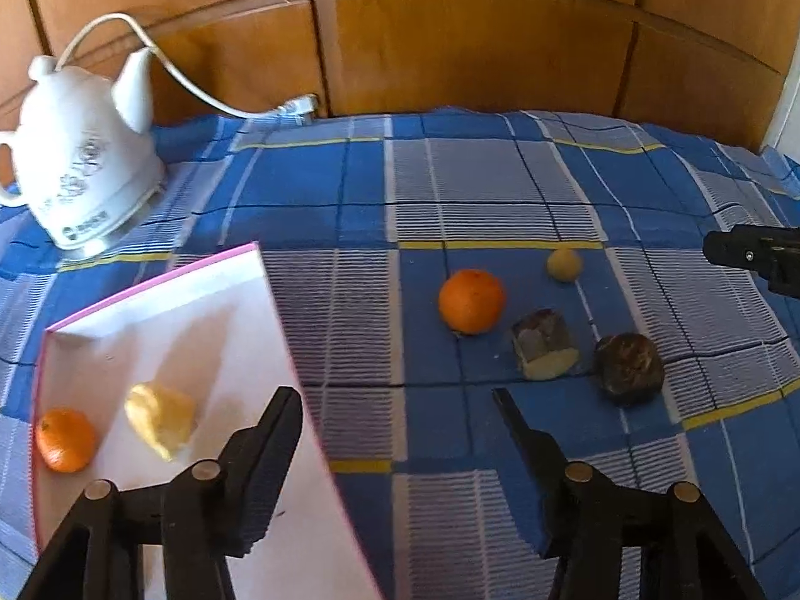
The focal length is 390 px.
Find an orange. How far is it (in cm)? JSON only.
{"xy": [471, 301], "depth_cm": 21.5}
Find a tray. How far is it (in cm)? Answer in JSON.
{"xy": [243, 295], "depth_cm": 24.5}
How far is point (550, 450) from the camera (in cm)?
8.2
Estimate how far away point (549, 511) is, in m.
0.065
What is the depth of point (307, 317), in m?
0.243
